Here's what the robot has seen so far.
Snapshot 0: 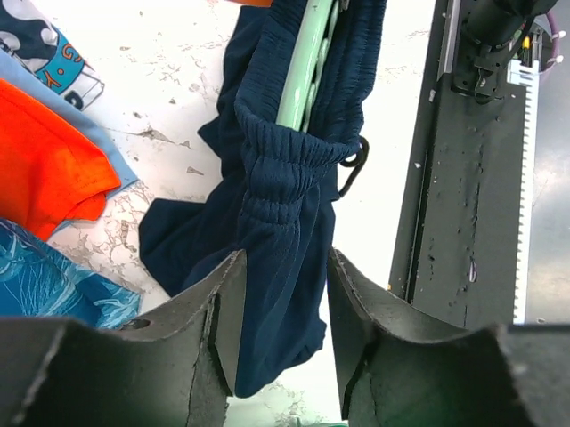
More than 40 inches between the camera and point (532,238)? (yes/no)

No.

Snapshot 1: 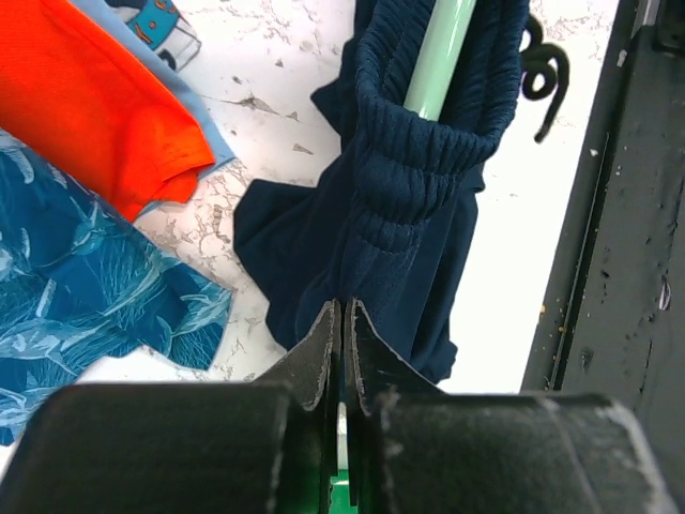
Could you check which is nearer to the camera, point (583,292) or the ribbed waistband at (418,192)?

The ribbed waistband at (418,192) is nearer.

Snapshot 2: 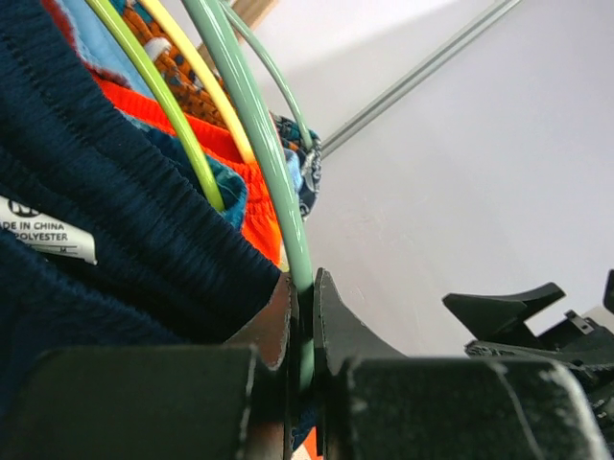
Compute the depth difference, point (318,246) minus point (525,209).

8.5 inches, approximately.

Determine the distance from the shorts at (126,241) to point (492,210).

33.1 inches or so.

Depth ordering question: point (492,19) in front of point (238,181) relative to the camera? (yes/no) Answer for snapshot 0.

No.

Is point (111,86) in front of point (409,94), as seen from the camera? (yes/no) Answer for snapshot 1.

No.

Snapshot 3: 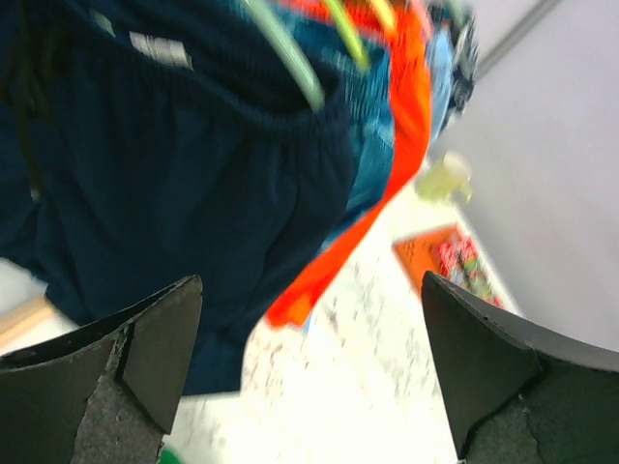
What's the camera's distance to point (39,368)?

2.4 inches from the camera.

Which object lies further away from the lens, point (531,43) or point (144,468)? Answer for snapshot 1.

Point (531,43) is deeper.

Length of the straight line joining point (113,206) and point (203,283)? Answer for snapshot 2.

1.6 inches

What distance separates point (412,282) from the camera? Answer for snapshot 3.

Depth: 31.3 inches.

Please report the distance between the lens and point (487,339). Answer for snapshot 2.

15.9 inches from the camera.

